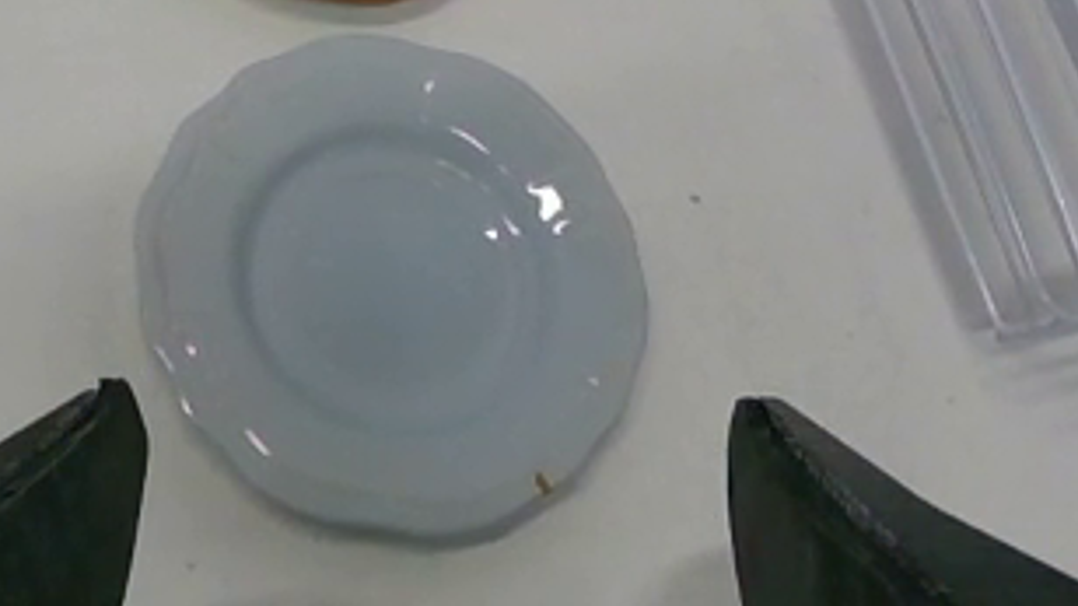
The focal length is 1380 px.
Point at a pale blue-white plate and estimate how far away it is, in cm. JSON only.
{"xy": [393, 285], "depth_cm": 40.2}
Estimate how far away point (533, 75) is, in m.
0.45
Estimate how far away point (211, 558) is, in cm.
36.4
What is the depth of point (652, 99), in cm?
46.2
